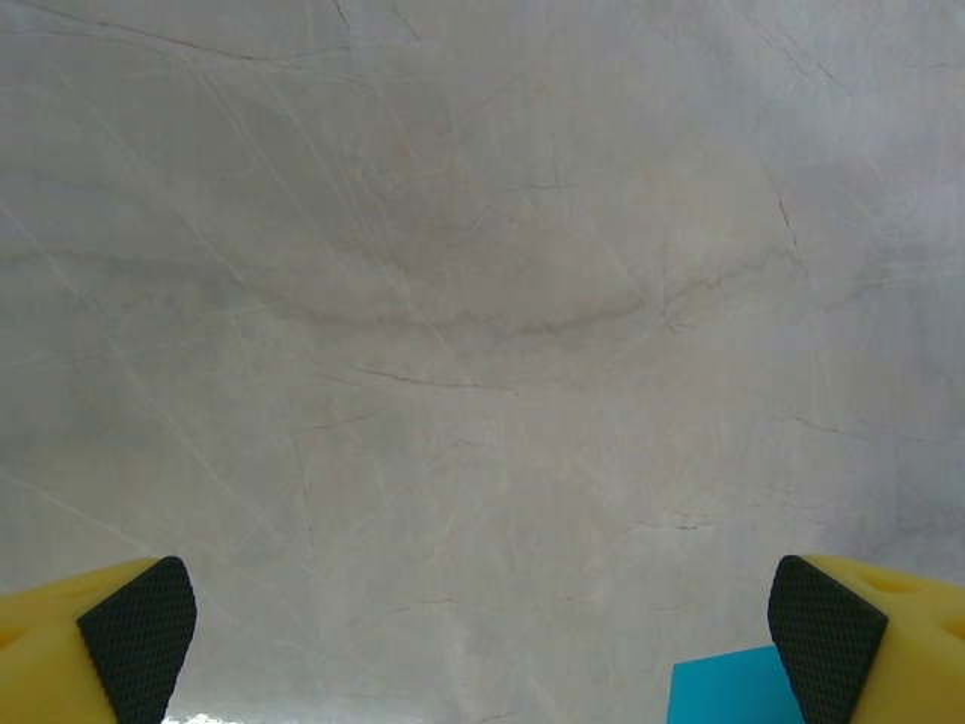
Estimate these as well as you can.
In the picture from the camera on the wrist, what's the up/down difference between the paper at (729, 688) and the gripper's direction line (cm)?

Down by 11.9 centimetres.

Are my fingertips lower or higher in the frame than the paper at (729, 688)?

Higher.

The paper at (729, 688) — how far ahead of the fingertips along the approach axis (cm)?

Approx. 6.6 centimetres.

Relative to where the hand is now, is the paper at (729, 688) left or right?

Right.

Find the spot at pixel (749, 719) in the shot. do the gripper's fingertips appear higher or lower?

Higher.

